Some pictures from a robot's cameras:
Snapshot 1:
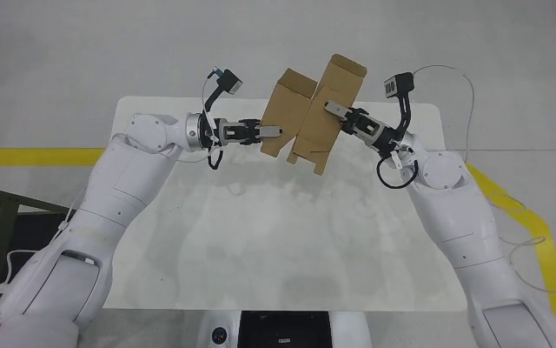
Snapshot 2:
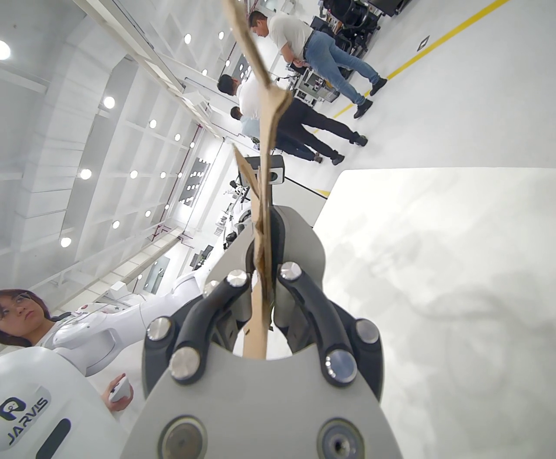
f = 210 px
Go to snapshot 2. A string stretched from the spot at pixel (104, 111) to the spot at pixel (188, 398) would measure 468 cm.
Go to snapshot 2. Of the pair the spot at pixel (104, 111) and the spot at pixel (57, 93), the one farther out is the spot at pixel (104, 111).
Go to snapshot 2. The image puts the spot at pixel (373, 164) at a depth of 170 cm.
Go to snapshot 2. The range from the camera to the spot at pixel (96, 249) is 460 cm.
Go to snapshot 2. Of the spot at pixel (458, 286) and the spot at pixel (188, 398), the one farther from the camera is the spot at pixel (458, 286).
